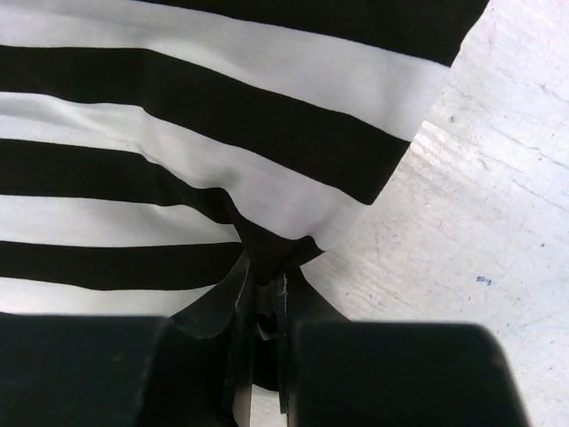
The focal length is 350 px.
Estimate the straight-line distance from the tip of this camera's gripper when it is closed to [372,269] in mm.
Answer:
45

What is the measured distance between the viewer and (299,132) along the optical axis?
0.132m

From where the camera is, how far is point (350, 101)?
130mm

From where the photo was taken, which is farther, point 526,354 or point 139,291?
point 139,291

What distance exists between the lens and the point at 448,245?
0.146 m

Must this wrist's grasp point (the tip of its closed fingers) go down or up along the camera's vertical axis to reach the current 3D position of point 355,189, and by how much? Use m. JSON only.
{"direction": "up", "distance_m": 0.028}

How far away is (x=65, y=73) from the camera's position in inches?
5.22

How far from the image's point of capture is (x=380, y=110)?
0.130 meters

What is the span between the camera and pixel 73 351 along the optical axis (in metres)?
0.031

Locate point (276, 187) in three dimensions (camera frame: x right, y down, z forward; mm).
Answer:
(-3, -12, 135)

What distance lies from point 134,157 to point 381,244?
0.108m

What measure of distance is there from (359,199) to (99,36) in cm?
11.7

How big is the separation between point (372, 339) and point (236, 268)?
0.291 ft

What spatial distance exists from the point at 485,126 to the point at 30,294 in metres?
0.205

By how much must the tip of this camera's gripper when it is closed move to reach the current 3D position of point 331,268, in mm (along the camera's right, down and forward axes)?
(26, 5, 2)

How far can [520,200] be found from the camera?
139 millimetres

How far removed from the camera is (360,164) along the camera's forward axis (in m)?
0.135

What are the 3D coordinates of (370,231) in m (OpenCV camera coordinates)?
(0.036, 0.005, 0.146)

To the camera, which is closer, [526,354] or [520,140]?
[526,354]

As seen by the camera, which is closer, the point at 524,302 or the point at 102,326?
the point at 102,326

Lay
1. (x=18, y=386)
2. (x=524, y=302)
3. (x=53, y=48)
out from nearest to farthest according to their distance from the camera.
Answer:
(x=18, y=386), (x=53, y=48), (x=524, y=302)

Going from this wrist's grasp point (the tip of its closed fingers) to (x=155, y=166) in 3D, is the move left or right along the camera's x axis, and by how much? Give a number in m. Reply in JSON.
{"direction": "left", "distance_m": 0.046}

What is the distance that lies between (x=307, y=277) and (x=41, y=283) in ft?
0.389

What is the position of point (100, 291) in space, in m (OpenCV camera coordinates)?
(-0.082, 0.032, 0.154)

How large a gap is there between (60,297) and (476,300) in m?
0.186

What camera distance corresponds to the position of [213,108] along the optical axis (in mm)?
133

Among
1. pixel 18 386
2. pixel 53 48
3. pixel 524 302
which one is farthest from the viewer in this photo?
pixel 524 302
